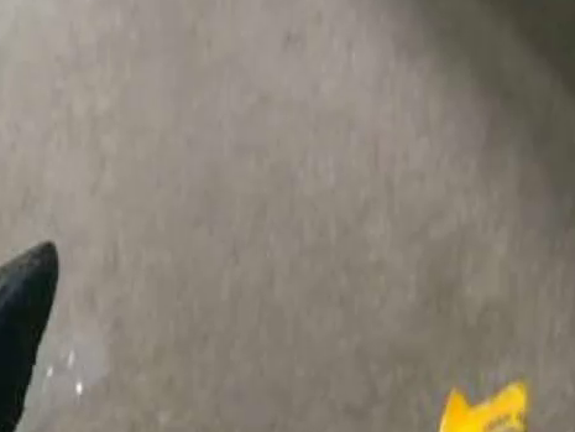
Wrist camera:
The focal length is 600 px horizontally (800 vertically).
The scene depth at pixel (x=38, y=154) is 54.1 centimeters.
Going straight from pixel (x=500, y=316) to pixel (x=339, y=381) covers 9.5 centimeters.
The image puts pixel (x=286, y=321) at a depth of 37.6 centimeters.
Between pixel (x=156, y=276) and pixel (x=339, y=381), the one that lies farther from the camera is pixel (x=156, y=276).
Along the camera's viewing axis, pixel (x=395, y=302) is 36.4 centimeters out.
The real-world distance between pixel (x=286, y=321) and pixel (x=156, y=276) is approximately 10.4 centimeters.
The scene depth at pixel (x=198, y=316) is 39.4 centimeters.
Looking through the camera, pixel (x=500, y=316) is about 34.3 centimeters away.
